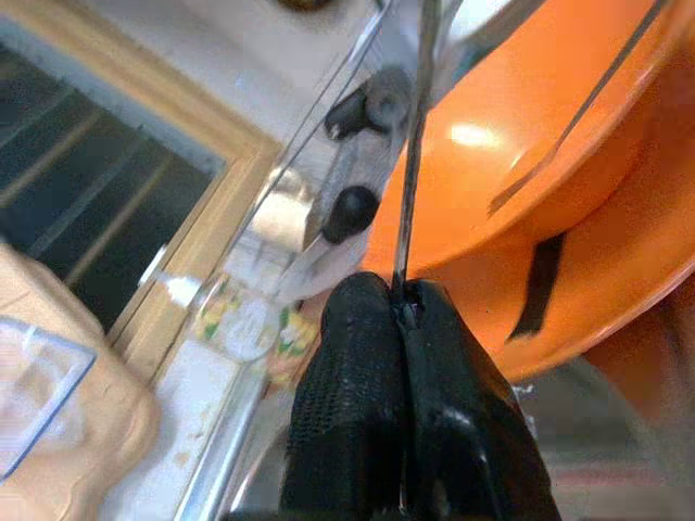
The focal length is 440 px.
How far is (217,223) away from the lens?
641mm

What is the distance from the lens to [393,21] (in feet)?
1.842

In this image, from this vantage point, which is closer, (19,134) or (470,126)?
(470,126)

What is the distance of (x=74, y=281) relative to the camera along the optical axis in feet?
1.834

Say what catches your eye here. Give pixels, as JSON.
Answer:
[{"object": "thin dark utensil", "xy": [418, 130]}]

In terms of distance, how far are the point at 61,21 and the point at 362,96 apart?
0.473 m

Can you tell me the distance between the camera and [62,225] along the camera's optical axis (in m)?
0.588

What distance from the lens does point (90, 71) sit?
0.683 metres

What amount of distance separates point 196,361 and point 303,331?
0.158m

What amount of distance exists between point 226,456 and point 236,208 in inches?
14.00

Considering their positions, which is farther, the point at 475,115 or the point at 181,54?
the point at 181,54

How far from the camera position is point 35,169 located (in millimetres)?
602

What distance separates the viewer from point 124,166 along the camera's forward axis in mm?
674

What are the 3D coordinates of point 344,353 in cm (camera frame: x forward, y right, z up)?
(6.7, -0.1, -1.4)

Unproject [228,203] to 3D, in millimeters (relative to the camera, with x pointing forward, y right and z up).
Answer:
(666, -189, 92)

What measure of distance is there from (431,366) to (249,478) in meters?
0.401

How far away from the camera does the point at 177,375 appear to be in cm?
51.1

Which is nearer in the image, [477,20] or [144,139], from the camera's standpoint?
[477,20]
